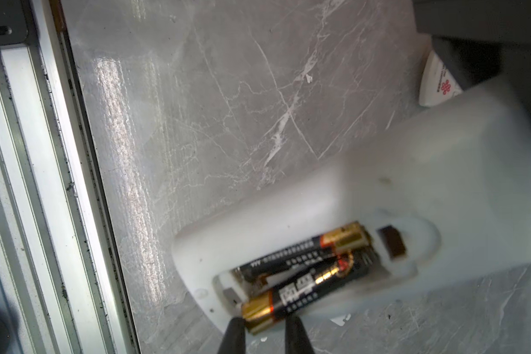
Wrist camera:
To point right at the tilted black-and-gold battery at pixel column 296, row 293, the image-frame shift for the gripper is up.
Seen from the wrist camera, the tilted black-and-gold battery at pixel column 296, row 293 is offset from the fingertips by 9 mm right.
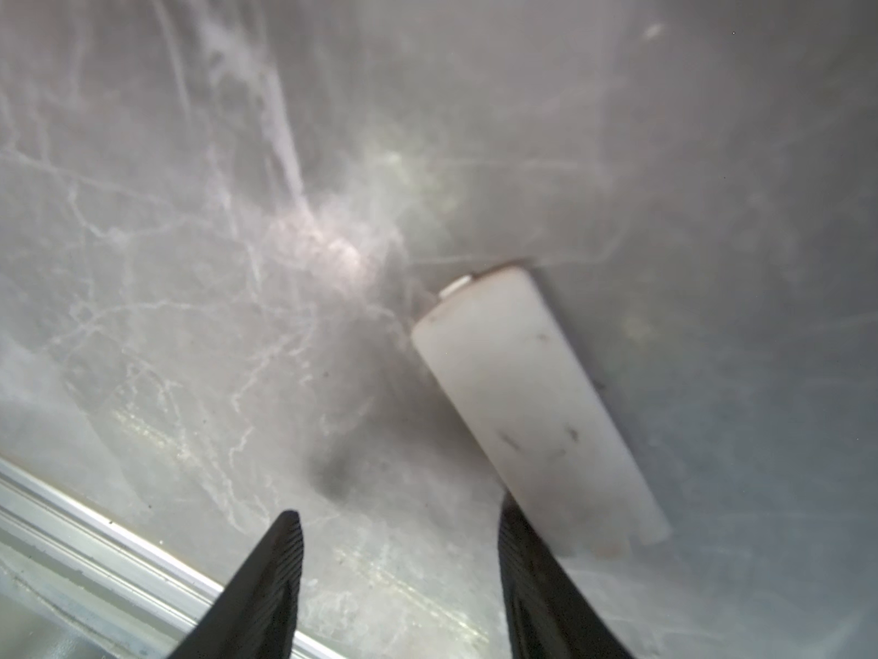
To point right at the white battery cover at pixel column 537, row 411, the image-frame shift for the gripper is up.
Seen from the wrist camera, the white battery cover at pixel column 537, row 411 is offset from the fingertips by 26 mm right.
